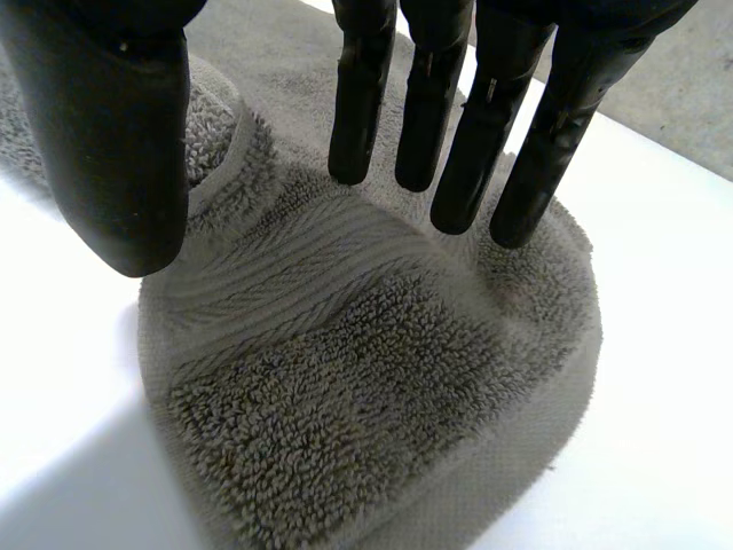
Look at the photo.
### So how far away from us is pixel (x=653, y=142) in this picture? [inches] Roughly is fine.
23 inches

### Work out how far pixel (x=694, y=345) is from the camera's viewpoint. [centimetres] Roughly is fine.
35 centimetres

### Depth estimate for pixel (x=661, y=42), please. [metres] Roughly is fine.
0.53 metres

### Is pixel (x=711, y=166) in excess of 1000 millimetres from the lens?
no

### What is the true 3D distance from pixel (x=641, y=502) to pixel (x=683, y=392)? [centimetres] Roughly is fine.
10 centimetres

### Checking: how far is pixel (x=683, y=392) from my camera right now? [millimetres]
314 millimetres

